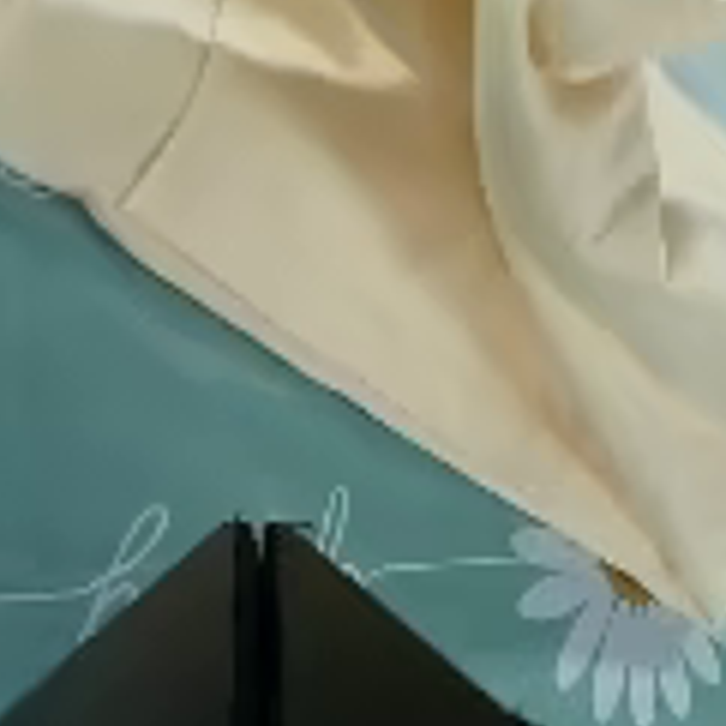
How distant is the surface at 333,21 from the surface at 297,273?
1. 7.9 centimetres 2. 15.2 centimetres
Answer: 1. 7.9 centimetres
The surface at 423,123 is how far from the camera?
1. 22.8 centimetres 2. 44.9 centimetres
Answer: 2. 44.9 centimetres
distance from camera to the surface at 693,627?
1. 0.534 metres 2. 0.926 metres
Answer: 1. 0.534 metres
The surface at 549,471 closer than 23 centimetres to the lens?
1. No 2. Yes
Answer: 1. No
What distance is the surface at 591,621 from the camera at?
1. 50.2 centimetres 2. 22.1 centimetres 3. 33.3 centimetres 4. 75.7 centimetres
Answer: 1. 50.2 centimetres
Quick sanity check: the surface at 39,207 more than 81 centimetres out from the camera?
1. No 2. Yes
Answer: 1. No
